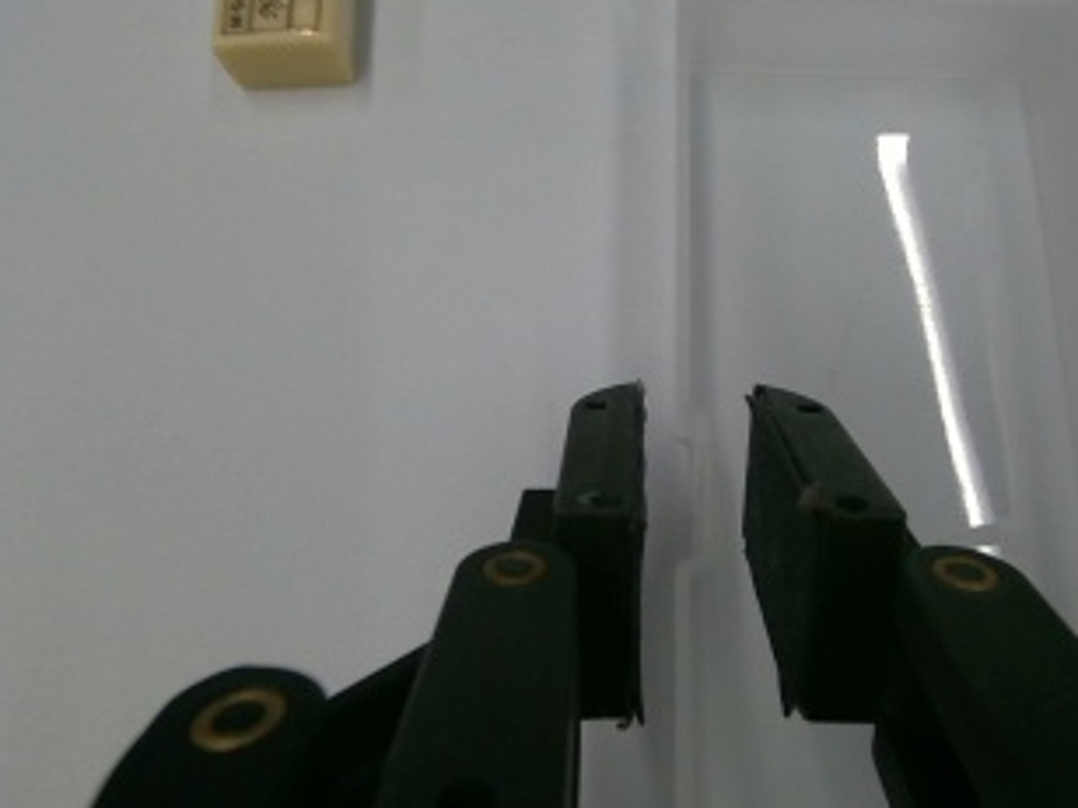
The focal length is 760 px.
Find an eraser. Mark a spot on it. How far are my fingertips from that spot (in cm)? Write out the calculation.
Where the fingertips would meet: pixel (678, 436), depth ≈ 11.2 cm
Eraser: pixel (288, 12), depth ≈ 13.9 cm
Ahead = object depth − fingertip depth = 13.9 − 11.2 = 2.7 cm
Right of the fingertips ≈ -6.9 cm
Down from the fingertips ≈ -7.6 cm
Straight-line distance = √(ahead² + right² + down²) = √(2.7² + (-6.9)² + (-7.6)²) = 10.6 cm
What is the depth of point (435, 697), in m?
0.055
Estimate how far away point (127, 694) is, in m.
0.119
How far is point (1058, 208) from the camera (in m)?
0.142
